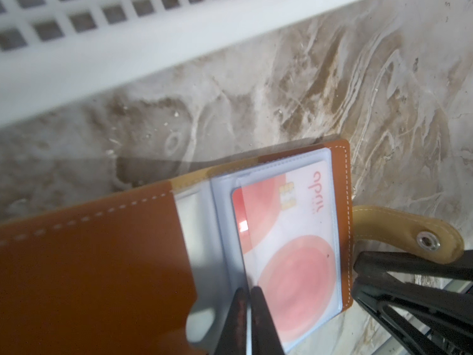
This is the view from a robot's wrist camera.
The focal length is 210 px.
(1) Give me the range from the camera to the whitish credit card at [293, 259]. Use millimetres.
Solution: ~105 millimeters
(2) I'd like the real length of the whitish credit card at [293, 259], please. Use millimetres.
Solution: ~82 millimeters
